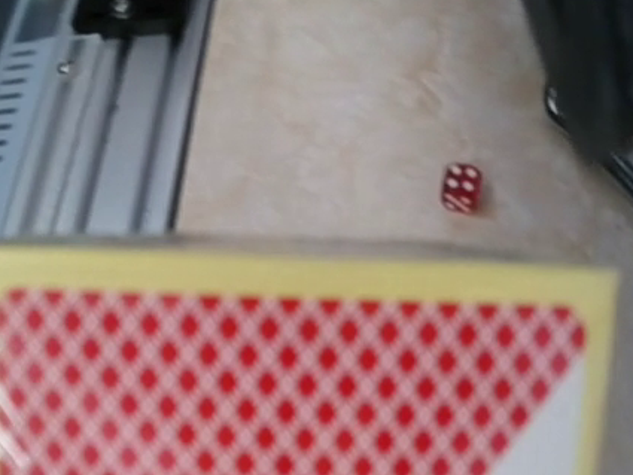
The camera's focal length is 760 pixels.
Question: Which object, the point at (x=292, y=451) or the point at (x=158, y=87), has more distance to the camera?
Answer: point at (x=158, y=87)

Question: How far into the scene is the point at (x=304, y=444), counting from the camera, in cm? Leave out the unit.
Answer: 7.0

Question: Depth reading at the point at (x=432, y=320), in cm? Leave out the unit.
Answer: 7.1

Question: please estimate depth for the point at (x=608, y=87)
Report lengths in cm. Leave out the unit.
Answer: 7.7

Question: Estimate the camera's range to the point at (x=298, y=265). Report lengths in cm. Leave out the unit.
Answer: 7.0

Question: How far is the point at (x=292, y=451) to the point at (x=608, y=87), in cm? Leave out the unit.
Answer: 4.9

